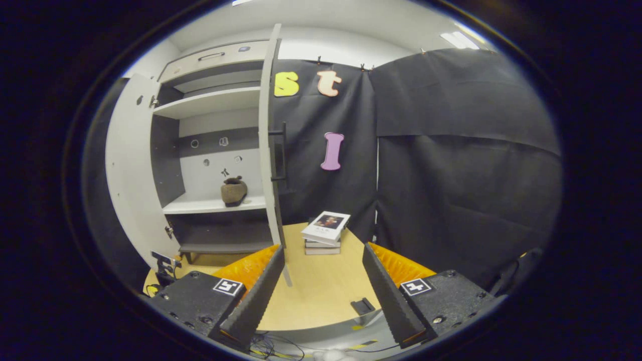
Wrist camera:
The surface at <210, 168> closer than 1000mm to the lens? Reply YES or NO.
YES
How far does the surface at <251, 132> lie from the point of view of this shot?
706mm
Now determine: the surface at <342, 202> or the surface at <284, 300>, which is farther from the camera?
The surface at <342, 202>
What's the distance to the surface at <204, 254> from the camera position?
562mm
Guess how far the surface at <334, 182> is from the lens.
1176mm
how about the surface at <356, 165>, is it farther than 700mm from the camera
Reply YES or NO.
YES
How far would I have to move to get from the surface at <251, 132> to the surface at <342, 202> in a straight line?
866mm
